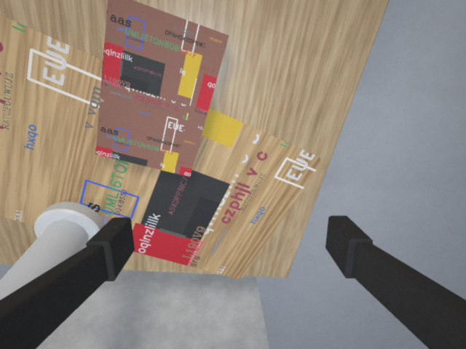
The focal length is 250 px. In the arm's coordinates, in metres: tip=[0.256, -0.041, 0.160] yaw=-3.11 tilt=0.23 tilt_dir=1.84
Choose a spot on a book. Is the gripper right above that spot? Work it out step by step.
Book: at (156, 86)
Where the gripper would land: (219, 114)
Gap right in the image ≈ -0.069 m
Gap up in the image ≈ 0.039 m
Image right, in the arm's axes = (cos(yaw), sin(yaw)) = (cos(-3.11), sin(-3.11)) = (-1.000, -0.032)
Image up, in the arm's axes = (-sin(yaw), cos(yaw)) = (0.032, -1.000)
Move = gap right × image right + gap up × image up = -0.069 × (-1.000, -0.032) + 0.039 × (0.032, -1.000) = (0.070, -0.037) m
Target = tip + move = (0.256, -0.041) + (0.070, -0.037) = (0.326, -0.078) m
Distance to move = √(0.070² + (-0.037)²) = 0.079 m
Lined up (within 0.02 m)? 0.079 ≥ 0.02, so no
